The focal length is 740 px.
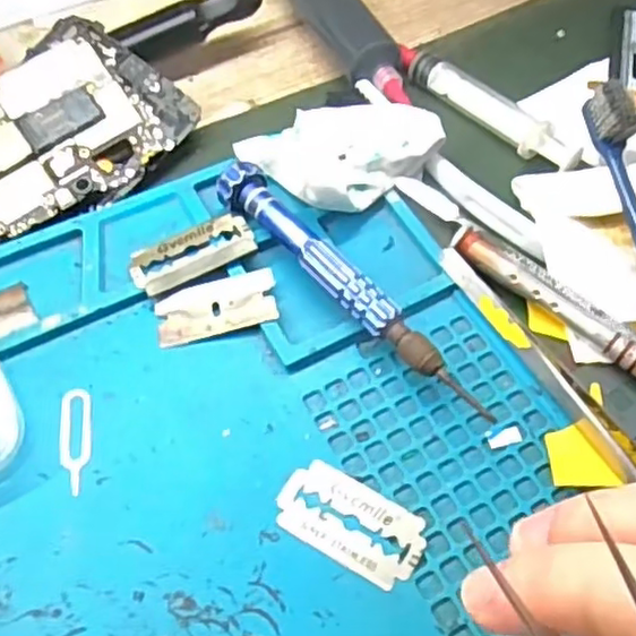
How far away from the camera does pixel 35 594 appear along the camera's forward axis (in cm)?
20.2

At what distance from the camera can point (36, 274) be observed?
25.4 cm

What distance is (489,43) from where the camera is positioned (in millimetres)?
323

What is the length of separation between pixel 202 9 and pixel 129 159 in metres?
0.07

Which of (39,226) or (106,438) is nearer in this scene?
(106,438)

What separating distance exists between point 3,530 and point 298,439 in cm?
8.5

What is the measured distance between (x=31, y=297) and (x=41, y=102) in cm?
7.5

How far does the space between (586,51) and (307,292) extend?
0.18 meters

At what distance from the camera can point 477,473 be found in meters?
0.22

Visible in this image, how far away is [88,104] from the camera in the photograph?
0.896 feet

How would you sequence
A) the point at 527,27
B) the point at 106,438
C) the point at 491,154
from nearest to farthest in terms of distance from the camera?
the point at 106,438 → the point at 491,154 → the point at 527,27

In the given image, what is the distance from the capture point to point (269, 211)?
0.25 meters

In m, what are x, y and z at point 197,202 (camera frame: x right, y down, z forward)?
(-0.043, -0.042, 0.268)

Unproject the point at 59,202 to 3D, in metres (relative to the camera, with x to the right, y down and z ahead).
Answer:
(-0.091, -0.041, 0.264)

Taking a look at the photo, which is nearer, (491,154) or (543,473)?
(543,473)

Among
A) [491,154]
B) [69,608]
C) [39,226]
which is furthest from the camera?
[491,154]

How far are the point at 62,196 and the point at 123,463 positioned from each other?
102mm

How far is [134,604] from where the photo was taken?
20.0 cm

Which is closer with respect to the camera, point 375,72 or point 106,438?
point 106,438

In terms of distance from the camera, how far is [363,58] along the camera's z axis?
29.2cm

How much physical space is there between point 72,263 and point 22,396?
0.05 meters

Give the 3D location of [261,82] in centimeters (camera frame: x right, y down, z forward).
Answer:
(-2.4, -10.1, 31.5)

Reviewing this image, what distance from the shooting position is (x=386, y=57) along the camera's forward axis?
11.58 inches
